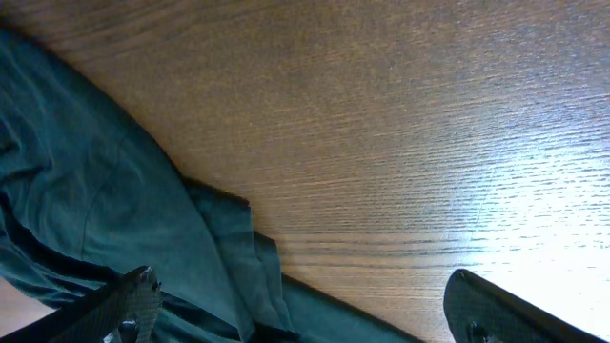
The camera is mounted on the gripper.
Say how far the spot at pixel (85, 139) is from the spot at pixel (203, 61). Give it in mm. Format: JSON

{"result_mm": 106}

From where this photo was taken, how far away is the spot at pixel (281, 221), in mm? Format: JSON

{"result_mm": 210}

How much distance lies between the spot at pixel (281, 221) and the spot at pixel (275, 72), point to point, in mm? Format: JSON

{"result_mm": 97}

What's the distance from my viewpoint to the spot at pixel (203, 61), in mm? Format: JSON

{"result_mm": 174}

